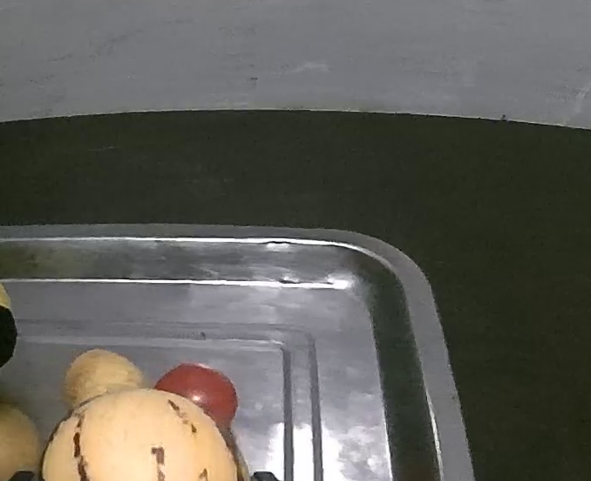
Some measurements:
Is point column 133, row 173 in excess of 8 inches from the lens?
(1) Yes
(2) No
1
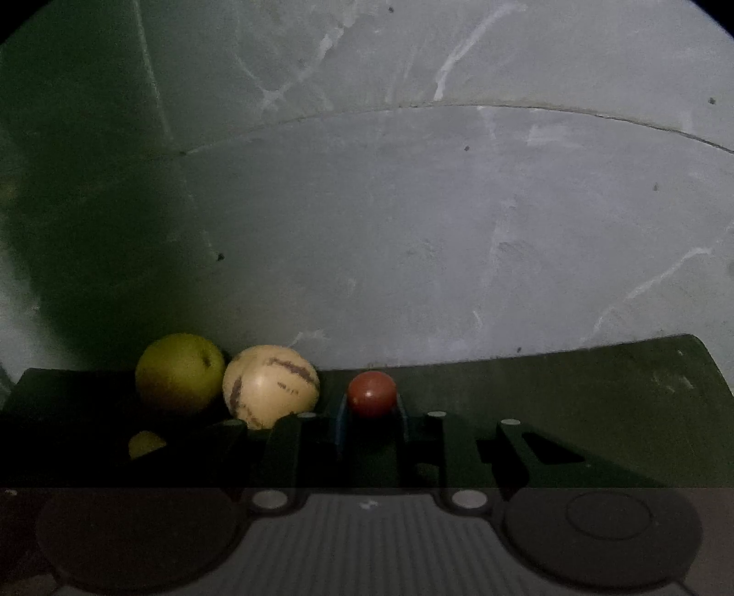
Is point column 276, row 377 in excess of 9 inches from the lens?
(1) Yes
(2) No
2
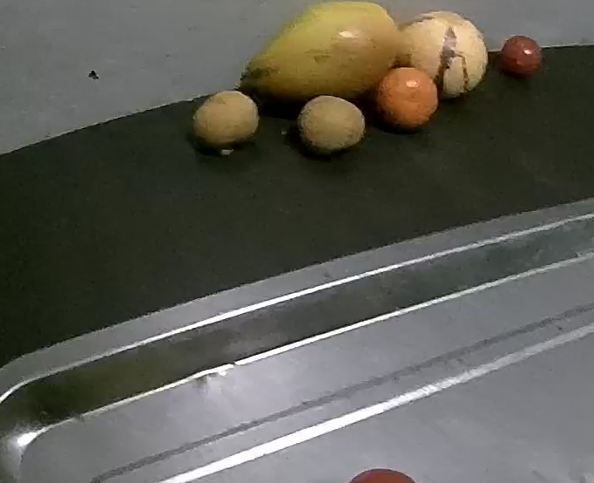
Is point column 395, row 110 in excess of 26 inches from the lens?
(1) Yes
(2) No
2
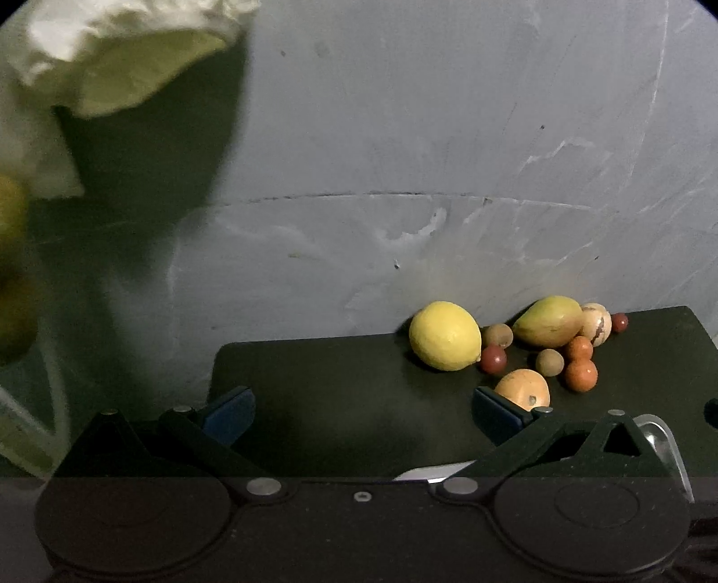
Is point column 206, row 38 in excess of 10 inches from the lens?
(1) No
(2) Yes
1
